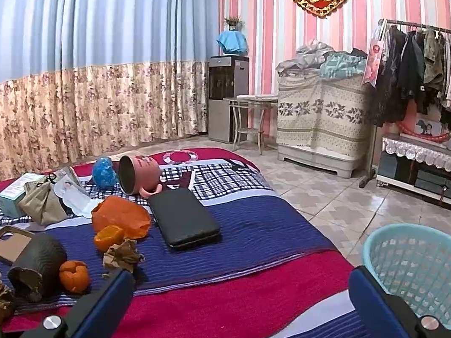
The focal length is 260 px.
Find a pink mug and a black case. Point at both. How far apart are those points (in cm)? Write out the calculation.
Pink mug: pixel (138, 172), depth ≈ 45.2 cm
Black case: pixel (186, 224), depth ≈ 37.1 cm
Difference in the image plane ≈ 13.5 cm
Depth difference = 45.2 − 37.1 = 8.1 cm
Distance = √(difference in the image plane² + depth difference²) = √(13.5² + 8.1²) = 15.7 cm
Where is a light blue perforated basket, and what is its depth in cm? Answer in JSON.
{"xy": [418, 264], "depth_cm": 40.3}
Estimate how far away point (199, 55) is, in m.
2.797
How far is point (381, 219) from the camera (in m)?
1.412
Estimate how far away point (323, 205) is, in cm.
156.8
